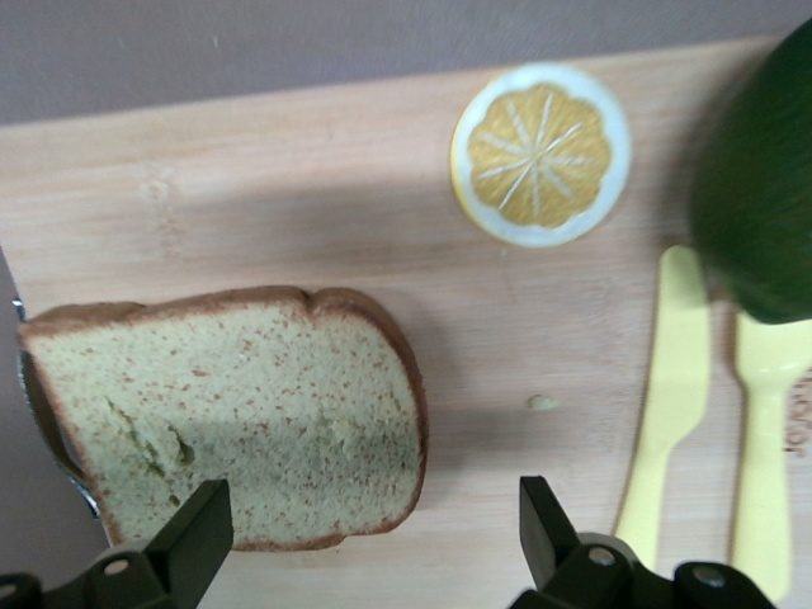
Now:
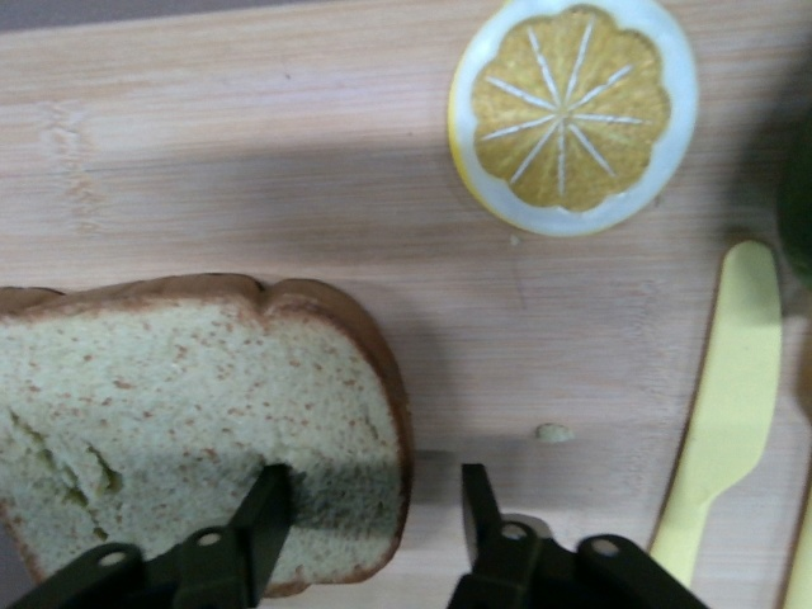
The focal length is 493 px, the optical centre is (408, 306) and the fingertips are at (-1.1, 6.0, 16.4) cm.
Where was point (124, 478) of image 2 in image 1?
[196, 452]
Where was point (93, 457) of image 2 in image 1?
[172, 434]
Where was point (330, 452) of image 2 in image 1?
[363, 422]
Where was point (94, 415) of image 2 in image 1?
[175, 399]
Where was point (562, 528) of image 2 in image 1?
[554, 483]
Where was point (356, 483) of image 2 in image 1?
[383, 447]
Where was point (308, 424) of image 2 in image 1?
[346, 399]
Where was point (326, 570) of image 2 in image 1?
[359, 523]
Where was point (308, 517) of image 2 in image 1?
[345, 478]
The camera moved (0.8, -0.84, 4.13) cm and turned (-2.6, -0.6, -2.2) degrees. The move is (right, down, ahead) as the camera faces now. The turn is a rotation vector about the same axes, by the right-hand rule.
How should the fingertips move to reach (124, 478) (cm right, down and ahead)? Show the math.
Same point in image 1: (196, 452)
Lens distortion: small
With the camera's turn undone = (196, 452) rotated by (2.6, 0.6, 2.2) degrees = (200, 419)
Parallax in x = 200 - 124 = 76 px
Pixels from centre = 200 - 408 = -208 px
Depth = (focal length * move right - pixels from centre * move ahead) / parallax = (493 * 0.8 - (-208) * 4.13) / 76 = (394.4 - (-859.04)) / 76 = 1253.44 / 76 = 16.5 cm
Right of the camera ~ -9.7 cm
Down from the camera ~ 5.8 cm
Offset = (right, down, depth) - fingertips = (-9.7, 5.8, 16.5) - (-1.1, 6.0, 16.4) = (-8.6, -0.2, 0.1) cm
Between the fingers? no
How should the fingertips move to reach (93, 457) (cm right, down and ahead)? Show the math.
Same point in image 1: (172, 434)
Lens distortion: small
With the camera's turn undone = (172, 434) rotated by (2.6, 0.6, 2.2) degrees = (176, 401)
Parallax in x = 176 - 93 = 83 px
Pixels from centre = 176 - 408 = -232 px
Depth = (focal length * move right - pixels from centre * move ahead) / parallax = (493 * 0.8 - (-232) * 4.13) / 83 = (394.4 - (-958.16)) / 83 = 1352.56 / 83 = 16.3 cm
Right of the camera ~ -10.6 cm
Down from the camera ~ 5.1 cm
Offset = (right, down, depth) - fingertips = (-10.6, 5.1, 16.3) - (-1.1, 6.0, 16.4) = (-9.5, -0.9, -0.1) cm
Between the fingers? no
